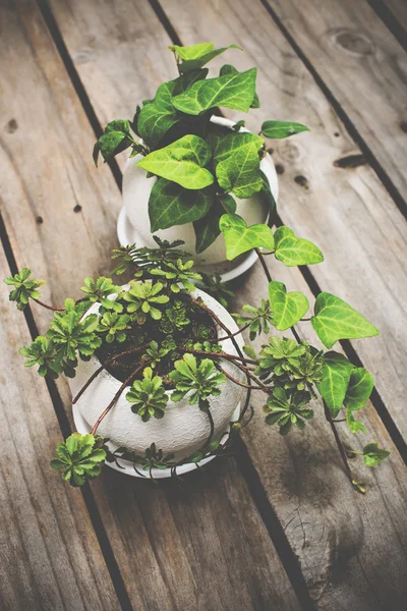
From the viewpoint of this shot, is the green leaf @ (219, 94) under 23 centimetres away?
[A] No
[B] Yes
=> [A] No
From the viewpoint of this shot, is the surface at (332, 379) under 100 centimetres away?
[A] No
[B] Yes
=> [B] Yes
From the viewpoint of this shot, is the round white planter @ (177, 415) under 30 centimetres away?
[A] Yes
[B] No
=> [B] No
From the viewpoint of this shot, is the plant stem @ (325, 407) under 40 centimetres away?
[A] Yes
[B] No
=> [B] No
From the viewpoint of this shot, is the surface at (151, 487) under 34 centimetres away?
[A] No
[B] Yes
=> [A] No
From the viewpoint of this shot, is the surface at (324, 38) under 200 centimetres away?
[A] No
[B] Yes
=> [B] Yes
